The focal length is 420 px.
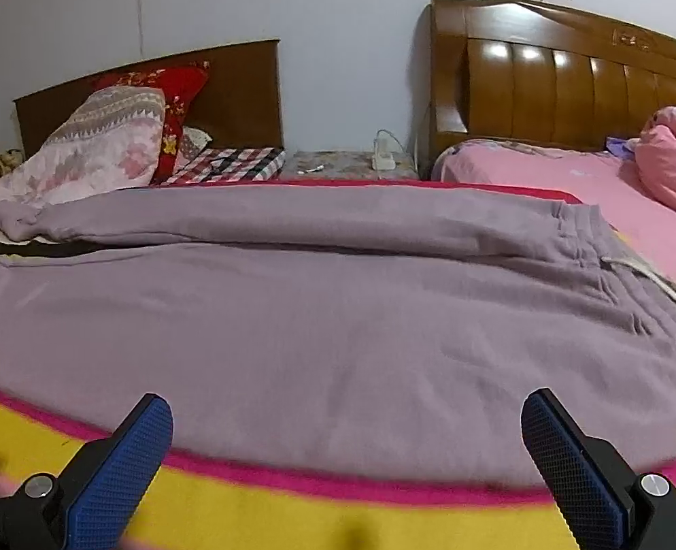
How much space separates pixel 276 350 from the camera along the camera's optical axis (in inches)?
10.89

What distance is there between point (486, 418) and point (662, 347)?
0.510 feet

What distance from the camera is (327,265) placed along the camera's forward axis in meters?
0.372

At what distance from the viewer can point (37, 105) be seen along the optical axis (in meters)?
1.643

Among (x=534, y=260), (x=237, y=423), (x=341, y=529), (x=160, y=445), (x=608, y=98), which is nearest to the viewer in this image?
(x=160, y=445)

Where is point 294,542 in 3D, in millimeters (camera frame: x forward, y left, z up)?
(157, 20, -116)

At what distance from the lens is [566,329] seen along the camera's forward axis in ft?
0.901

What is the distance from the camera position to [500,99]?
53.49 inches

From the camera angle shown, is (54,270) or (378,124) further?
(378,124)

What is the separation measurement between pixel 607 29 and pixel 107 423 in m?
1.932

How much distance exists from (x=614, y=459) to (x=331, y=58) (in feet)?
5.605

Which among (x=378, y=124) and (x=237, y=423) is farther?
(x=378, y=124)

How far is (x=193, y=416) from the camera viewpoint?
0.223 meters

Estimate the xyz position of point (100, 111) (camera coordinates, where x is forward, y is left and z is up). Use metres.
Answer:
(1.311, 0.888, 0.613)

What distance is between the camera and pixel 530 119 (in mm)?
1371

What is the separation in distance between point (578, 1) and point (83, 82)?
2.227 m

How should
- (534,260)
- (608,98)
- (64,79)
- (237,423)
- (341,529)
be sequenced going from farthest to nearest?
(64,79), (608,98), (534,260), (237,423), (341,529)

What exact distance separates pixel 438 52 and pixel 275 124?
70.8 centimetres

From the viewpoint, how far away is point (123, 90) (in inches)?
51.72

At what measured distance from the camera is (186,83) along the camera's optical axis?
1456mm

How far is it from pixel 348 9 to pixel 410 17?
244mm

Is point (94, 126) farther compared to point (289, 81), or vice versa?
point (289, 81)

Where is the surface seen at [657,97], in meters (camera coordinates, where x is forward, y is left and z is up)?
(1.244, -1.302, 0.738)
